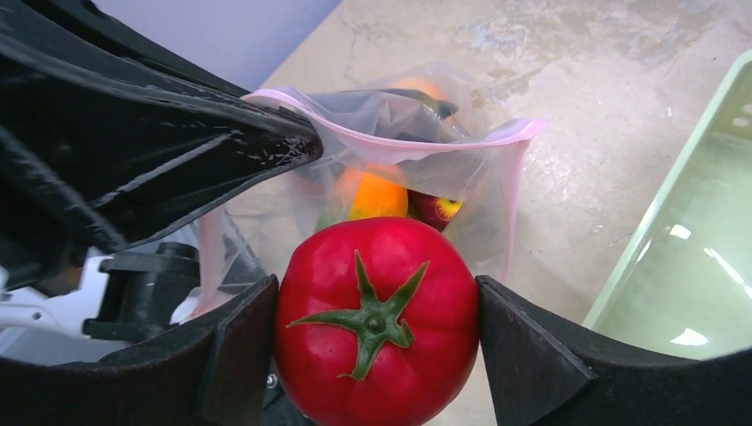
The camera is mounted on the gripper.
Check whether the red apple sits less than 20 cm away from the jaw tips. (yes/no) Yes
